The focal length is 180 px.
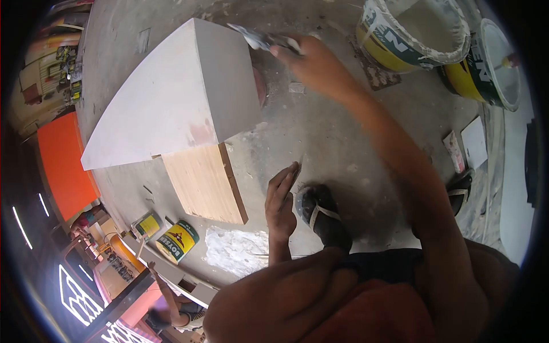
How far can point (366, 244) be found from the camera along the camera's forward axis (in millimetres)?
471

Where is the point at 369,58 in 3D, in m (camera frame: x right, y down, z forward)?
(0.206, -0.223, 0.278)

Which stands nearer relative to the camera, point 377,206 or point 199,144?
point 199,144

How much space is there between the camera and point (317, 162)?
434 millimetres

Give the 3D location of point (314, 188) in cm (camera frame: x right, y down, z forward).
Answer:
(11.7, 6.7, 46.5)

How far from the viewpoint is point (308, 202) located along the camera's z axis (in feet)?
1.509

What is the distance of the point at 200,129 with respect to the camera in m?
0.219

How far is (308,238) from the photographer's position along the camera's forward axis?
0.551 m

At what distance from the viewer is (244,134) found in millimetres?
482

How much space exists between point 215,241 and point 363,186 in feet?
2.412

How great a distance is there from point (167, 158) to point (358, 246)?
0.586m

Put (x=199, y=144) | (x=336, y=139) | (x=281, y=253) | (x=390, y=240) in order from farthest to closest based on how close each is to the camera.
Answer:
(x=390, y=240), (x=336, y=139), (x=281, y=253), (x=199, y=144)

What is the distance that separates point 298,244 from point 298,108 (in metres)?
0.452

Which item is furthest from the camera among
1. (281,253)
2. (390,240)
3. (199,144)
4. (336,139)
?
(390,240)

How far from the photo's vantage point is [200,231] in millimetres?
820

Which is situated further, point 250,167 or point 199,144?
point 250,167

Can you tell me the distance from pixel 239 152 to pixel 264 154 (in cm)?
7.4

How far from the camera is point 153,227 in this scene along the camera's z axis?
92.3 centimetres

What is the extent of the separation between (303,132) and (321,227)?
26.5 cm

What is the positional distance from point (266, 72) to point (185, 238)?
815 millimetres

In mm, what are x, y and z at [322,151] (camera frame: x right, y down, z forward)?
(125, -31, 419)

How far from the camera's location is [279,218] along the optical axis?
0.309 meters
